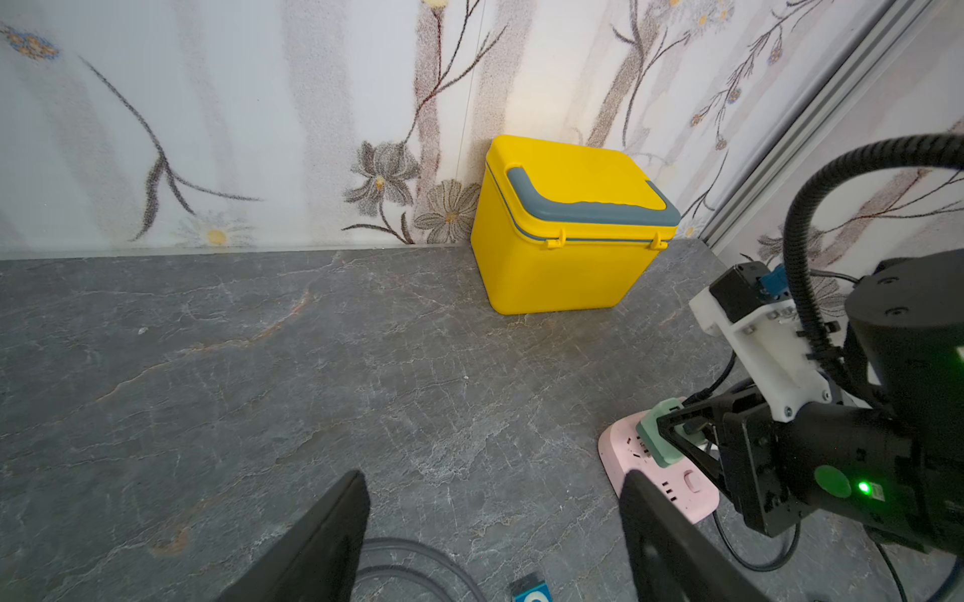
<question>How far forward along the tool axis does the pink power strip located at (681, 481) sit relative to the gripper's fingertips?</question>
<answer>15.0 cm</answer>
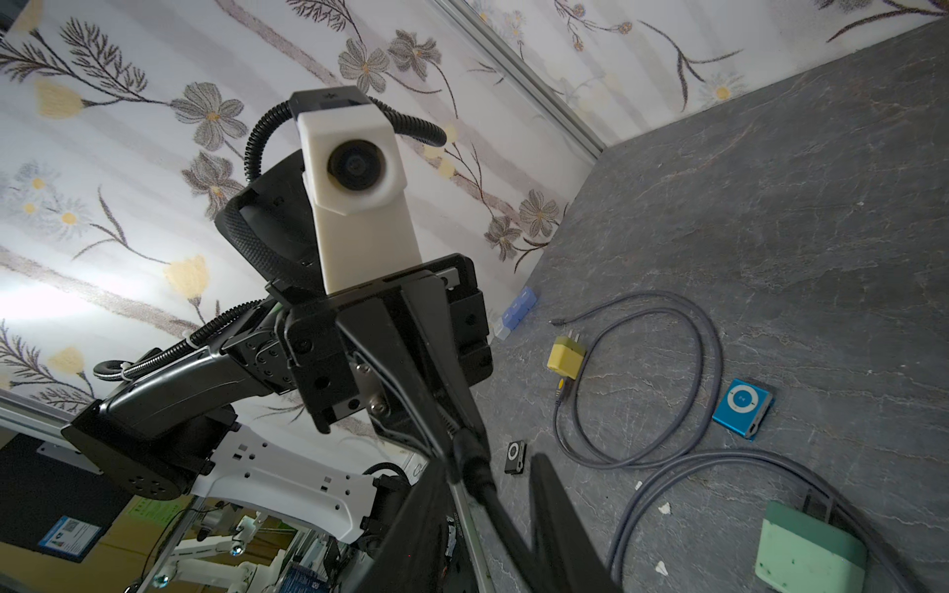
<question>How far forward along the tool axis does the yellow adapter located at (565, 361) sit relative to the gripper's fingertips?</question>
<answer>30.7 cm</answer>
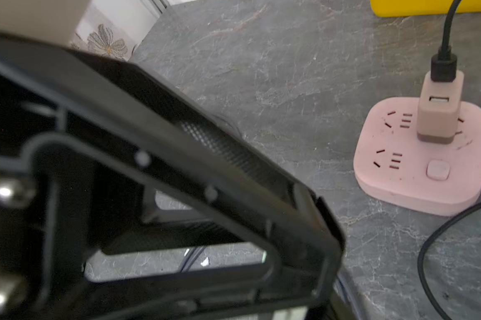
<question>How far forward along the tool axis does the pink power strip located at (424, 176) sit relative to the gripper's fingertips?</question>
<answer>13.8 cm</answer>
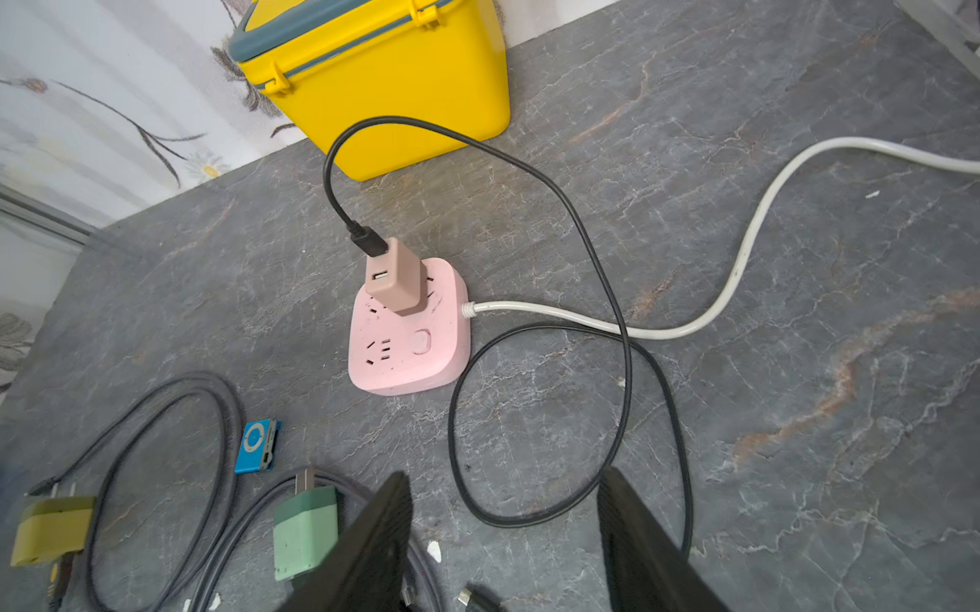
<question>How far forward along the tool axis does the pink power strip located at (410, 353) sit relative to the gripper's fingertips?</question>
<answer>15.4 cm</answer>
